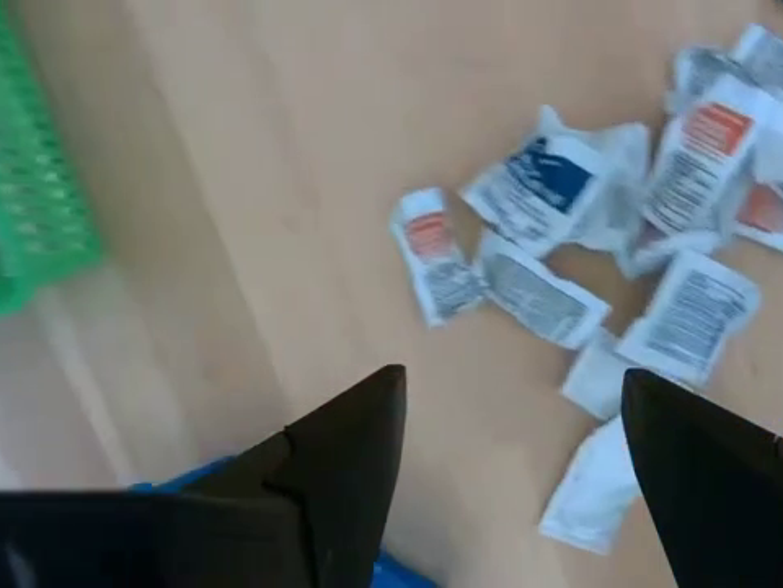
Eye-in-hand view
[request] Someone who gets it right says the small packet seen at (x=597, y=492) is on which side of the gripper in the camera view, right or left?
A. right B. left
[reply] A. right
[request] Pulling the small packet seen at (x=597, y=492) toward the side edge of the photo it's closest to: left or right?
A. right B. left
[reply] A. right
